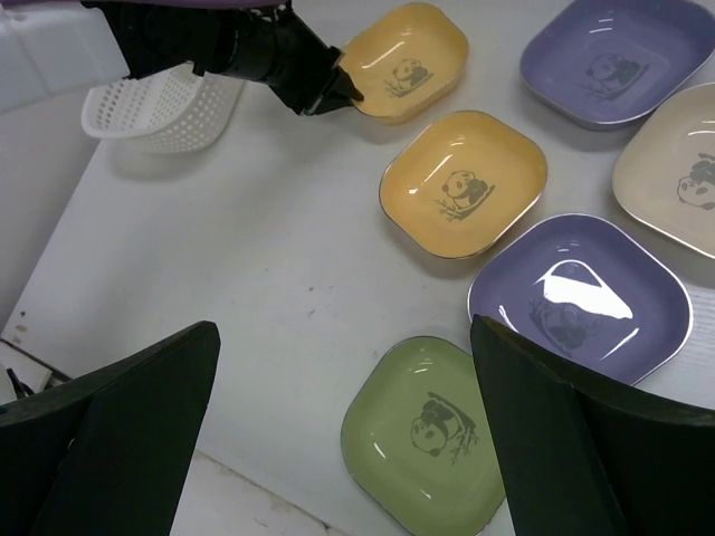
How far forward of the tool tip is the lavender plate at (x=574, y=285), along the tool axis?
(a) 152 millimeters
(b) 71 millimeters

a

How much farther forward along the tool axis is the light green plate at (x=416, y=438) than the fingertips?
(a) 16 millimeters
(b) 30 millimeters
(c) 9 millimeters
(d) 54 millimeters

d

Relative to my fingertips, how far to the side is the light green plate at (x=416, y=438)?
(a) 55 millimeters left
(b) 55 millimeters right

b

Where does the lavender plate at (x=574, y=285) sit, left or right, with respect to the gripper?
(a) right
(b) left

a

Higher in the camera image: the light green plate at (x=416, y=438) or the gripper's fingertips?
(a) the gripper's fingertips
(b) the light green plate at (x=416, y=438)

a

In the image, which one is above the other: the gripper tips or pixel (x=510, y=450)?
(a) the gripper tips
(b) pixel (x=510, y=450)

a

